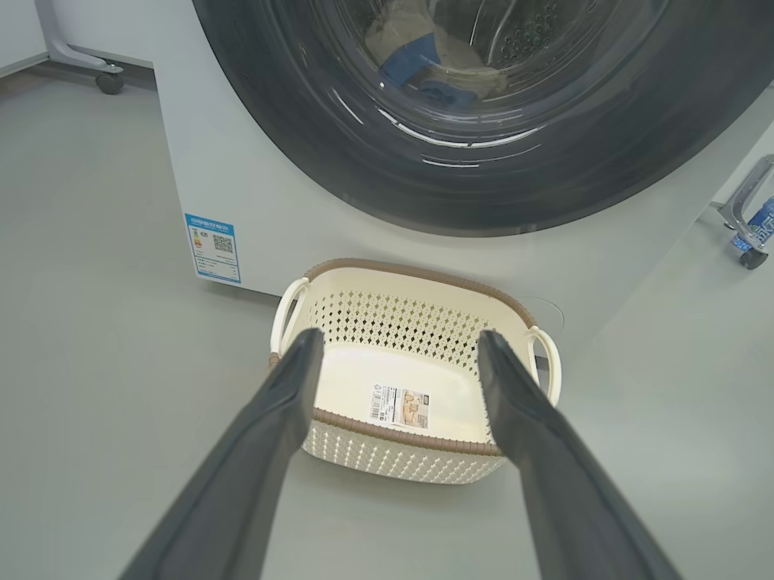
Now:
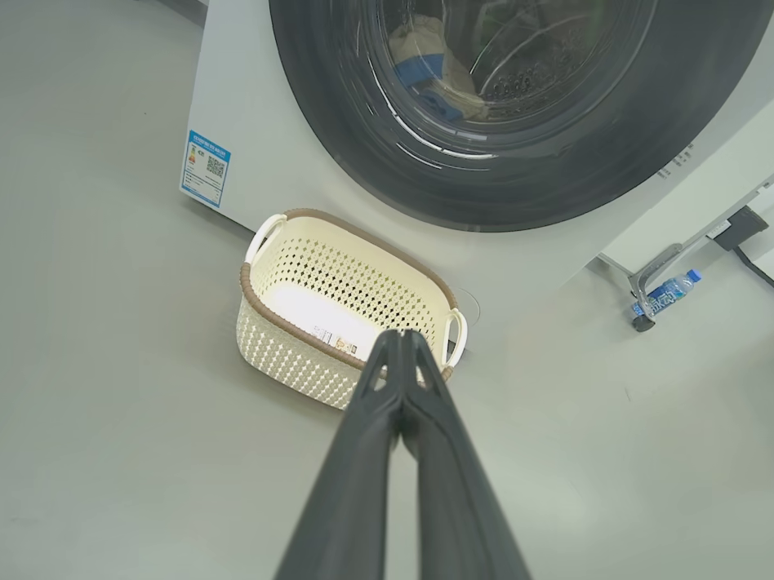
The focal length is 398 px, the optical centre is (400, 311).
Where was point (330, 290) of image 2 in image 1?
[381, 338]
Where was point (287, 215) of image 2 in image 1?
[309, 277]
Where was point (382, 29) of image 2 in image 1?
[352, 30]
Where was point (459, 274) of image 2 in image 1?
[526, 282]
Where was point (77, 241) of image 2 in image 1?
[107, 367]
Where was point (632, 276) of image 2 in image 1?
[722, 207]
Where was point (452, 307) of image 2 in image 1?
[529, 324]
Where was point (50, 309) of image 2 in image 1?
[93, 454]
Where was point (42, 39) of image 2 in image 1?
[40, 165]
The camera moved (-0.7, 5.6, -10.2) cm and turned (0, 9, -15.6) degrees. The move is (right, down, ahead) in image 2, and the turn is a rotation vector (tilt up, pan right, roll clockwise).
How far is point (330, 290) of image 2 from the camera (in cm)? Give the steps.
Match in image 1: (381, 338)
Lens distortion: small
Without the rotation = (381, 338) rotated by (0, -9, 15.6) degrees = (311, 324)
Shift in y = 324 - 290 = 34 px
Pixels from centre = 324 - 311 = 13 px
Depth = (focal length * move down - pixels from centre * move ahead) / shift = (398 * 5.6 - 13 * (-10.2)) / 34 = (2228.8 - (-132.6)) / 34 = 2361.4 / 34 = 69.5 cm
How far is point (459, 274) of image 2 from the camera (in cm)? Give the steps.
Match in image 1: (526, 282)
Lens distortion: small
Without the rotation = (526, 282) rotated by (0, -9, 15.6) degrees = (464, 308)
Shift in y = 308 - 274 = 34 px
Pixels from centre = 308 - 311 = -3 px
Depth = (focal length * move down - pixels from centre * move ahead) / shift = (398 * 5.6 - (-3) * (-10.2)) / 34 = (2228.8 - 30.6) / 34 = 2198.2 / 34 = 64.7 cm
